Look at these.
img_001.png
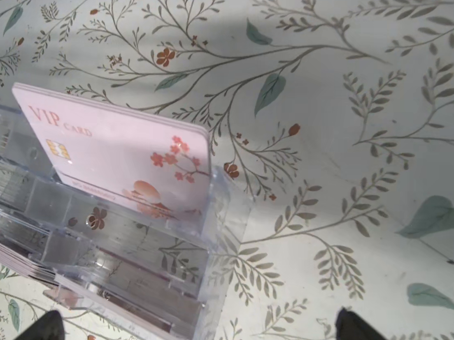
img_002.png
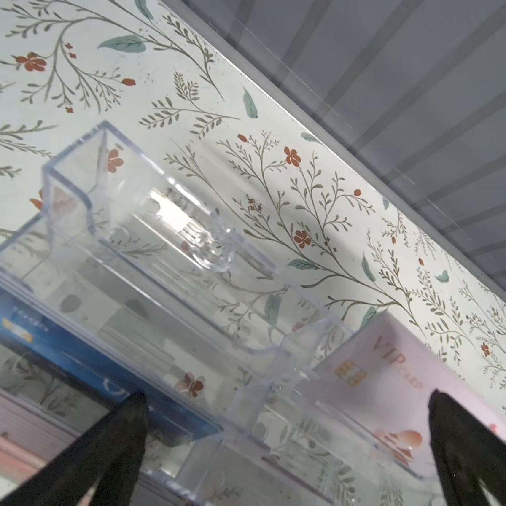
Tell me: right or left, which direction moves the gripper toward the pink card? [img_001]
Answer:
Left.
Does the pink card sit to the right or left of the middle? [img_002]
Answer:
Right.
